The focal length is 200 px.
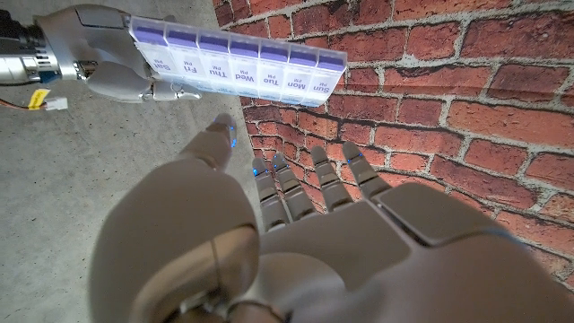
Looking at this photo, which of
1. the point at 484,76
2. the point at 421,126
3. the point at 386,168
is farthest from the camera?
the point at 386,168

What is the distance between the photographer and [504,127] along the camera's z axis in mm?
395

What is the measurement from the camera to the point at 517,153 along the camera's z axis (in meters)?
0.395

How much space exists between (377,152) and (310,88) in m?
0.414

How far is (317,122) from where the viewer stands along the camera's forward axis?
66.4 cm

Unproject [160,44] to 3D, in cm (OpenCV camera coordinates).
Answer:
(-13.1, -12.0, 21.4)

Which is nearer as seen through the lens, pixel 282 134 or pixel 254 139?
pixel 282 134

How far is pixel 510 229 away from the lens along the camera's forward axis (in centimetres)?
45.3

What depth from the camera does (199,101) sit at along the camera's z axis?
0.852 m

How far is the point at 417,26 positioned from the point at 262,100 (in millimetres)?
565

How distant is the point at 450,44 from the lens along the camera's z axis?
394mm

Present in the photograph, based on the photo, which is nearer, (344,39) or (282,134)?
(344,39)

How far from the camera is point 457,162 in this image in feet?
1.561

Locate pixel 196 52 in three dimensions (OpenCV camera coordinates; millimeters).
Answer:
(-94, -115, 218)

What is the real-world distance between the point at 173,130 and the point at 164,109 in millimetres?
82

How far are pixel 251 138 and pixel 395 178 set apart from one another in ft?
2.174

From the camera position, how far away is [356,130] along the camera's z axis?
0.586 m
